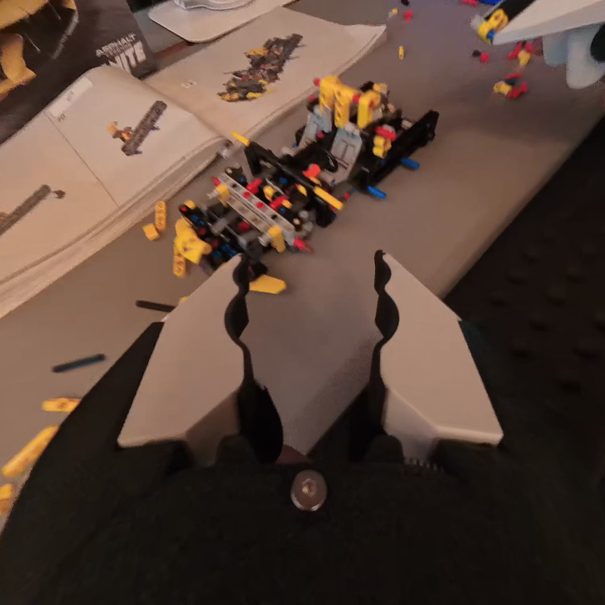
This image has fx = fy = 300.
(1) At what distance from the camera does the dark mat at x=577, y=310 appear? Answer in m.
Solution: Seen from the camera, the dark mat at x=577, y=310 lies at a depth of 0.161 m.
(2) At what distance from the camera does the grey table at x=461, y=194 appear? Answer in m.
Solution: Seen from the camera, the grey table at x=461, y=194 lies at a depth of 0.236 m.
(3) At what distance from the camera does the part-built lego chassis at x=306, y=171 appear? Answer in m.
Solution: Seen from the camera, the part-built lego chassis at x=306, y=171 lies at a depth of 0.220 m.
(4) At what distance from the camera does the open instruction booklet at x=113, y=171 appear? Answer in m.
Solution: Seen from the camera, the open instruction booklet at x=113, y=171 lies at a depth of 0.283 m.
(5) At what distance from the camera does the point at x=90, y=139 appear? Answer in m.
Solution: Seen from the camera, the point at x=90, y=139 lies at a depth of 0.300 m.
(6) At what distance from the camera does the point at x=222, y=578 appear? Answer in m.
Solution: Seen from the camera, the point at x=222, y=578 lies at a depth of 0.044 m.
